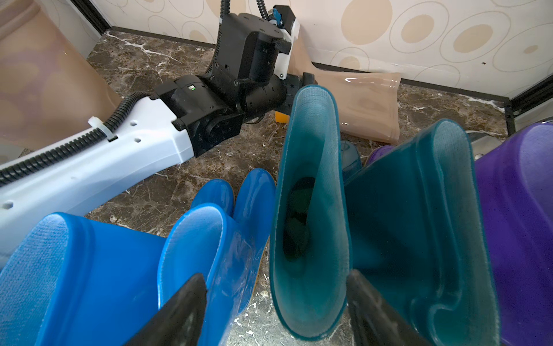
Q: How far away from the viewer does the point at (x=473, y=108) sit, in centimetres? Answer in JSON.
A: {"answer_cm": 46.4}
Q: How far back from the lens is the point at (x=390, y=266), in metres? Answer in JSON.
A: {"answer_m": 0.177}
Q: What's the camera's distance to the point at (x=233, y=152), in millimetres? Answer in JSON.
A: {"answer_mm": 447}
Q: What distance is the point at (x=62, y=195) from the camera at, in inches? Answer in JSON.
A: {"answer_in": 6.0}
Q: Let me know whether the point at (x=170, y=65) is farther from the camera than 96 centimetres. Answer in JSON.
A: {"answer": false}
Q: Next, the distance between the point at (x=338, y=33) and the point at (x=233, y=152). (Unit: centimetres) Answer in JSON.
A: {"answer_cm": 37.3}
